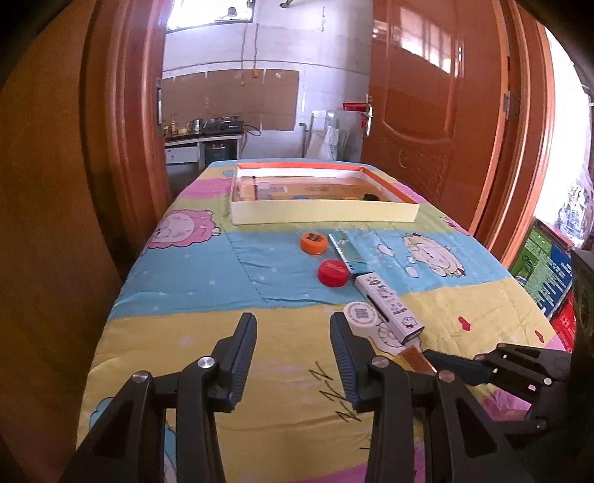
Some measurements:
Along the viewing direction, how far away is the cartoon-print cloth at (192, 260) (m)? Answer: 0.224
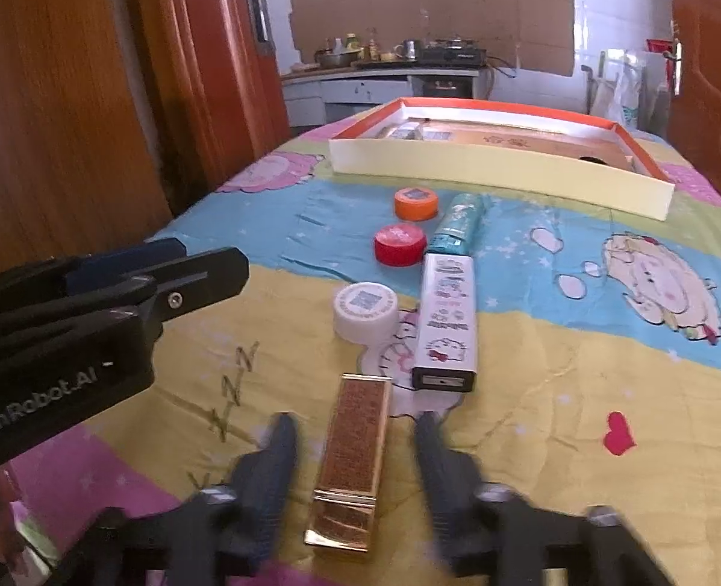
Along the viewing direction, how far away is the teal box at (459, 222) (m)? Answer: 0.214
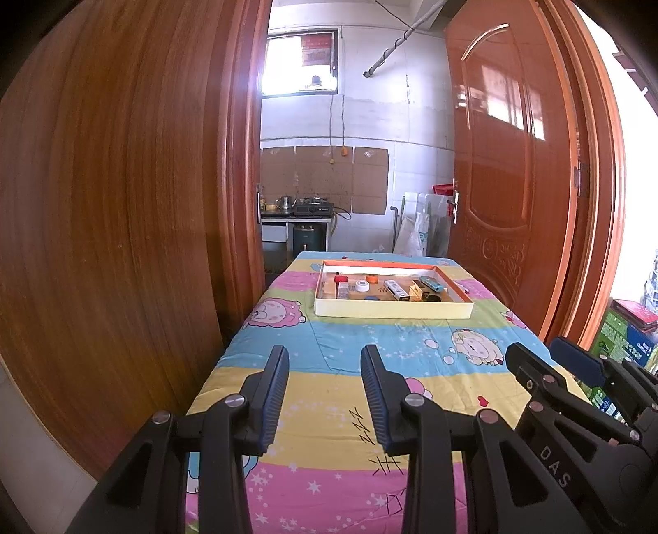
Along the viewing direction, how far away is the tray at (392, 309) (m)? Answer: 0.425
